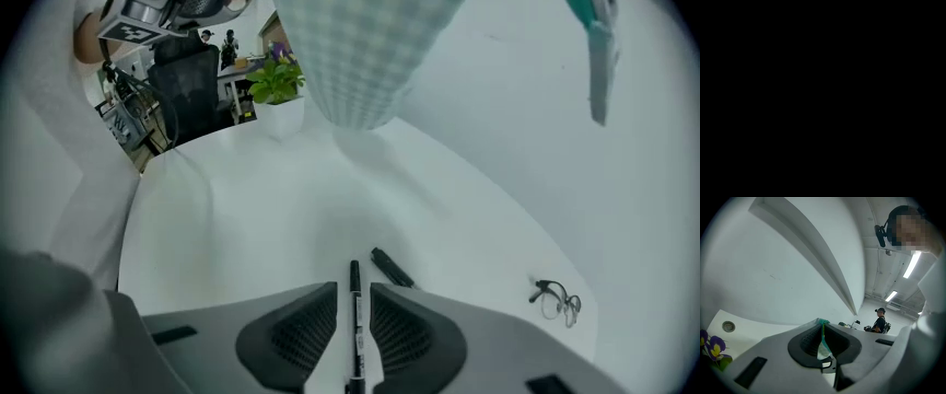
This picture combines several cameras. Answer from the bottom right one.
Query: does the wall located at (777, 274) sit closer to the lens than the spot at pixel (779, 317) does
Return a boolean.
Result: True
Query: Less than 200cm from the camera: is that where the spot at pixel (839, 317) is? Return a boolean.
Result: True
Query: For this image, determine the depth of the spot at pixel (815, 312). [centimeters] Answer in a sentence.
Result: The depth of the spot at pixel (815, 312) is 75.2cm.
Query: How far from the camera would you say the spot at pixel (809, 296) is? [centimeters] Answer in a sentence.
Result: The spot at pixel (809, 296) sits 61.7cm from the camera.
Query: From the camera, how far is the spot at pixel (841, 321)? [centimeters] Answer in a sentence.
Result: The spot at pixel (841, 321) is at a depth of 181.8cm.
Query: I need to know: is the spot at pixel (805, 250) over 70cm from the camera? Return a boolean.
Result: False
